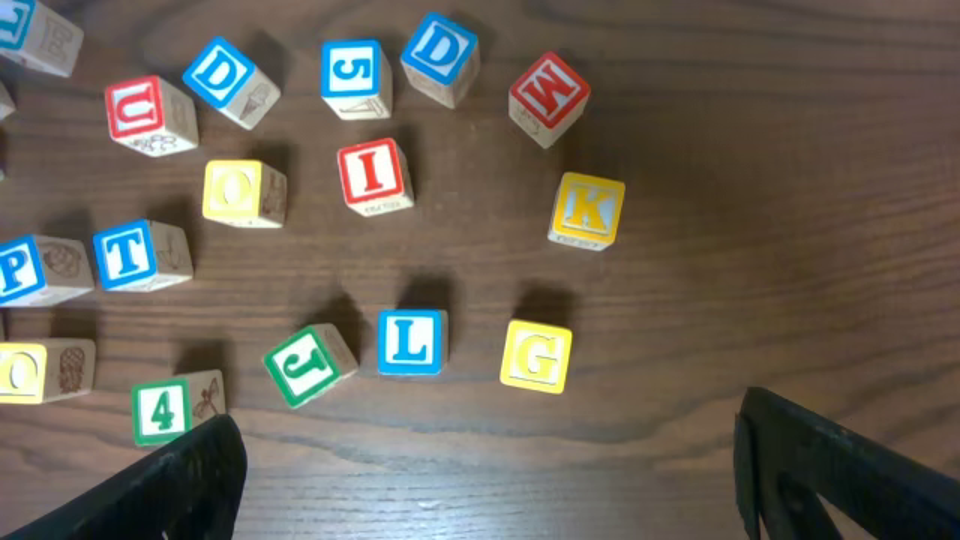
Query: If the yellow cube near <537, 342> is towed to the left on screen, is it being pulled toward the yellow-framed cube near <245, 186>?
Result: yes
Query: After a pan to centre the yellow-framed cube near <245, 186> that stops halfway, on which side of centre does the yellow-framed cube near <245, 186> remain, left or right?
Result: left
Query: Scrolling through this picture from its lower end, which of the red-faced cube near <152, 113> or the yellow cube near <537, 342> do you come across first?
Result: the yellow cube
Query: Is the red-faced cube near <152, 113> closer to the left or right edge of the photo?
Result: left
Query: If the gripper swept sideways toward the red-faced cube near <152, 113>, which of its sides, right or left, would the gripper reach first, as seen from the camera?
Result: right
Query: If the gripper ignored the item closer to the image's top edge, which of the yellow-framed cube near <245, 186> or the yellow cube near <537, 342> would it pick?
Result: the yellow cube
